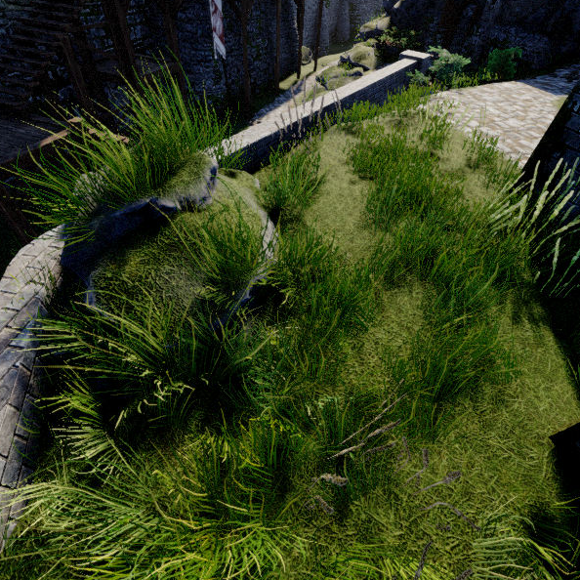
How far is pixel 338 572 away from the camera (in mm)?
1926

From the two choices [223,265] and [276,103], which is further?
[276,103]

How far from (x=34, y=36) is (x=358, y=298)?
564 inches

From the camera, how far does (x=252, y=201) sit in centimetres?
412

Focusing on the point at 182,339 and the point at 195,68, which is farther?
the point at 195,68

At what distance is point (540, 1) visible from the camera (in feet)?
49.7

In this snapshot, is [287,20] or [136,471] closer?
[136,471]

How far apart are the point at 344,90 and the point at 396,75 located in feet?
11.7

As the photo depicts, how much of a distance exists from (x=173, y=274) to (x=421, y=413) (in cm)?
256

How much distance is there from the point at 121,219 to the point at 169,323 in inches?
49.7

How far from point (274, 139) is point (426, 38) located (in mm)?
19658

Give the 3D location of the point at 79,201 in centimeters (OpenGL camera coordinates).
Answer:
(-208, 88, -315)

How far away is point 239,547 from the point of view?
174 cm

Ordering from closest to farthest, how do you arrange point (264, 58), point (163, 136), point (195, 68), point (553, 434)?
point (553, 434), point (163, 136), point (195, 68), point (264, 58)

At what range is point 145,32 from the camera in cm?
1699

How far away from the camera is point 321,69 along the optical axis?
27360mm

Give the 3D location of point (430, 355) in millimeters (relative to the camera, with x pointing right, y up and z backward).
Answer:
(1270, -594, -2797)

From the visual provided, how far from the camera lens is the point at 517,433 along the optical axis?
8.32ft

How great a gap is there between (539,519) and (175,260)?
3541 millimetres

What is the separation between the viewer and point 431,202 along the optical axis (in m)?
4.68

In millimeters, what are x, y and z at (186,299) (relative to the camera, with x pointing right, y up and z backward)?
(-963, -84, -2926)

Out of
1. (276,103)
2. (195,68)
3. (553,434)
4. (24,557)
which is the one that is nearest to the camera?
(24,557)

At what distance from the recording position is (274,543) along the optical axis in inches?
79.1
